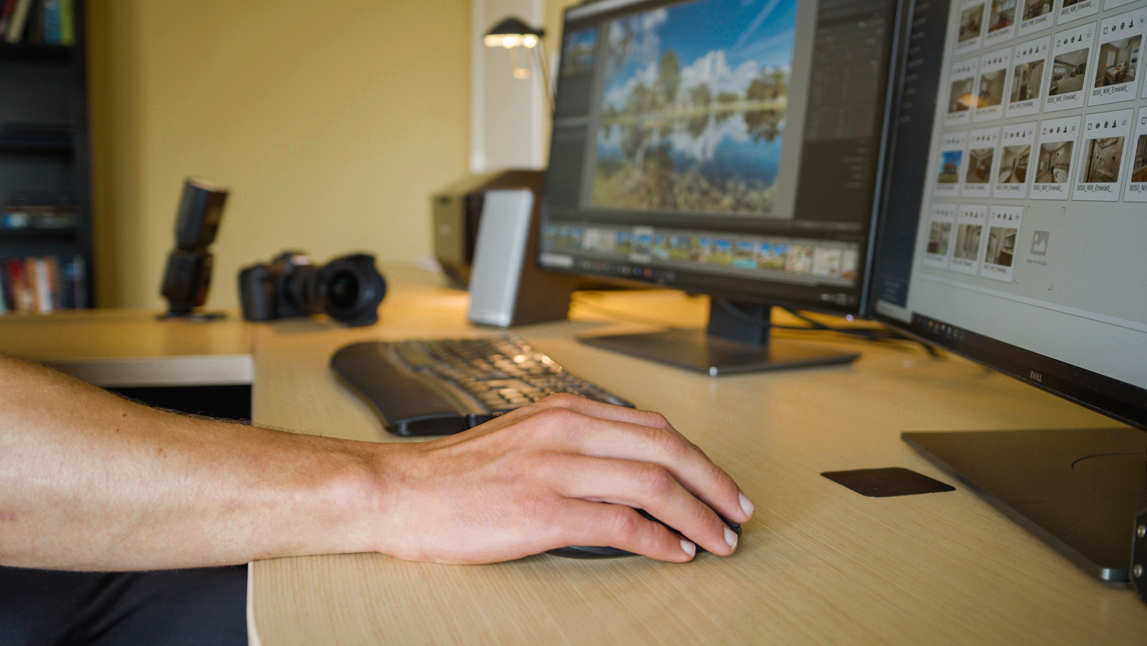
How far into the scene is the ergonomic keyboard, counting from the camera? around 0.817m
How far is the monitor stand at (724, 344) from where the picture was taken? around 1.065m
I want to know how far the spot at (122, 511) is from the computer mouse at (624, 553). around 0.276m
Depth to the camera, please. around 1.269m
